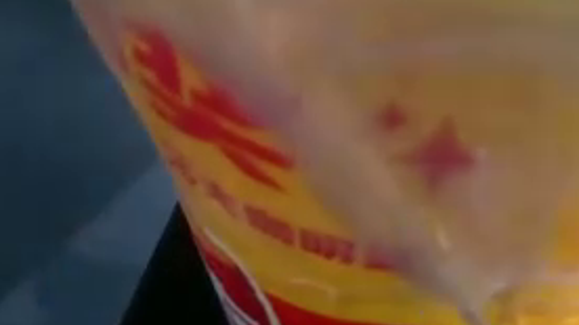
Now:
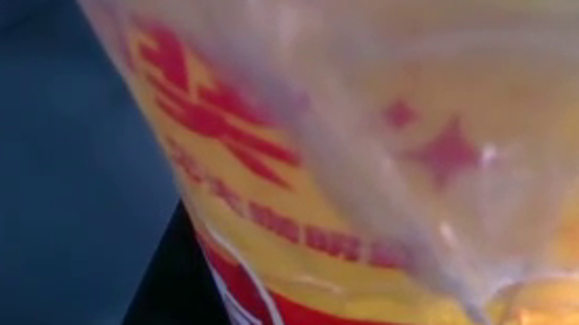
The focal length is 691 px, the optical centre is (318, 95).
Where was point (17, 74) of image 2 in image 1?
out of view
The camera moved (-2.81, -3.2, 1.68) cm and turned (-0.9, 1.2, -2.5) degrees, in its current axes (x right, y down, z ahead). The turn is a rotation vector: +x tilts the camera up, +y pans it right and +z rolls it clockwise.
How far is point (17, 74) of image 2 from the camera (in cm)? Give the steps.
In image 1: out of view, so can't triangulate
Estimated depth ≈ 33.8 cm
